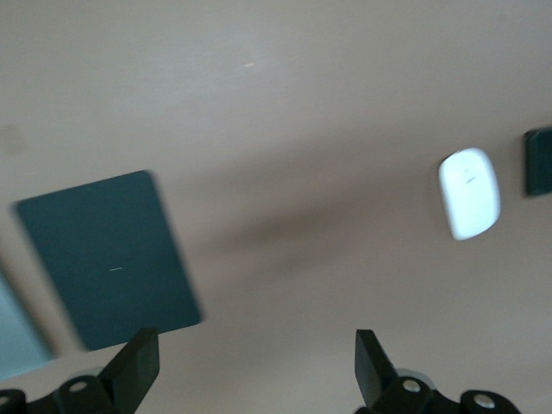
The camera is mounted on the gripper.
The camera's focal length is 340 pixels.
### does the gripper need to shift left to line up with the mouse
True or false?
False.

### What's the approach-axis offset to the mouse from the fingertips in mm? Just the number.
244

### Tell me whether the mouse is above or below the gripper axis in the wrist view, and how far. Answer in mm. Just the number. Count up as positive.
64

